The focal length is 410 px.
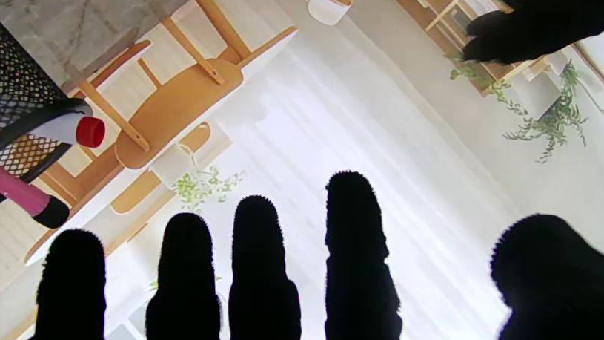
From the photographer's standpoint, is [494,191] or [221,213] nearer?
[221,213]

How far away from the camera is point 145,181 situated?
17.93 inches

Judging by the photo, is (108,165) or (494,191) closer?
(108,165)

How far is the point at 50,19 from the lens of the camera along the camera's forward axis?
0.295 m

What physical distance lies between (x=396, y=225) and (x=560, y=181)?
24.7cm

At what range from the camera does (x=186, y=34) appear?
1.596ft

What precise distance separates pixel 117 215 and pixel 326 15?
0.355 m

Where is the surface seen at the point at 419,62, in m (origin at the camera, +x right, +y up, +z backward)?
(0.150, 0.137, -0.533)

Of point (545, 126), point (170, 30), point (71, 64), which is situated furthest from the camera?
point (545, 126)

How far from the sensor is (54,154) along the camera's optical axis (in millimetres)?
222

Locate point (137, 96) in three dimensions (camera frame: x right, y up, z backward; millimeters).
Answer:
(-194, 86, -466)

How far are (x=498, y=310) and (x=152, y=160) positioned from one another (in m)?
0.450

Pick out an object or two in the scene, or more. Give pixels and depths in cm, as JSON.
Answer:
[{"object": "pink pen", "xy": [14, 193], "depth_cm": 20.4}]

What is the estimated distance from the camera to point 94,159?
0.455 metres

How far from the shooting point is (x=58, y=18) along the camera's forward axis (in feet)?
0.986

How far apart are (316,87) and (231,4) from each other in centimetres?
14.8

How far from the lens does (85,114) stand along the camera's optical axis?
0.594 feet

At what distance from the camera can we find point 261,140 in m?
0.476
